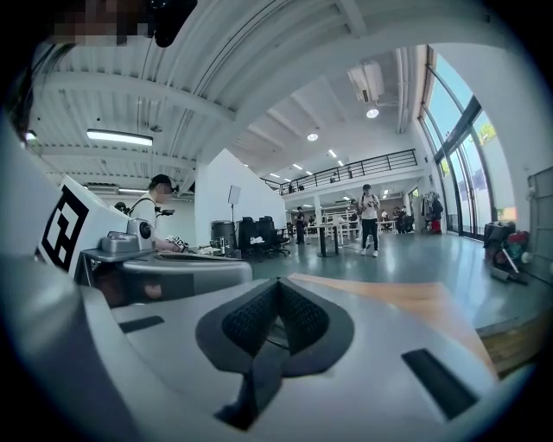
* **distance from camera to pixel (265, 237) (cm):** 345.1
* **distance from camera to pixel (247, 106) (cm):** 140.1
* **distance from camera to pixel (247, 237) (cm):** 320.2
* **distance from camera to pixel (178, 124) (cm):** 153.4
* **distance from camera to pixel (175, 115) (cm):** 133.2
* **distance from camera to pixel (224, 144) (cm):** 201.8
